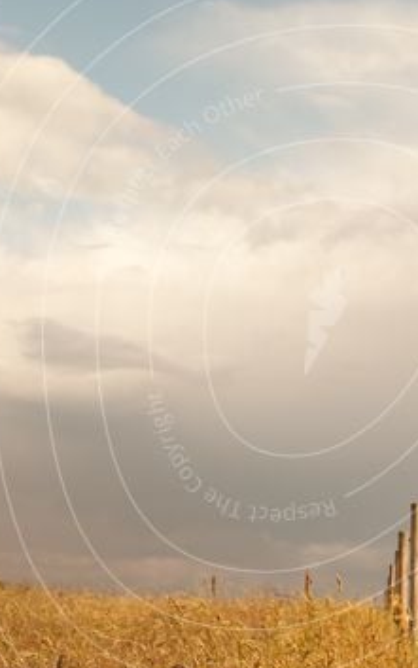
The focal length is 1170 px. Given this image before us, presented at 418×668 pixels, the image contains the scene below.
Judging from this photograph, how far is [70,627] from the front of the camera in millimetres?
9513

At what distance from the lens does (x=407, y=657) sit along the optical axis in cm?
876

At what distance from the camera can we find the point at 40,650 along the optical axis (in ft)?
27.2

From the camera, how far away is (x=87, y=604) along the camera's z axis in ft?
40.4

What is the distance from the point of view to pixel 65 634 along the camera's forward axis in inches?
360

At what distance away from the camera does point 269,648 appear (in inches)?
292

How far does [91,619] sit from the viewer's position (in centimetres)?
1038
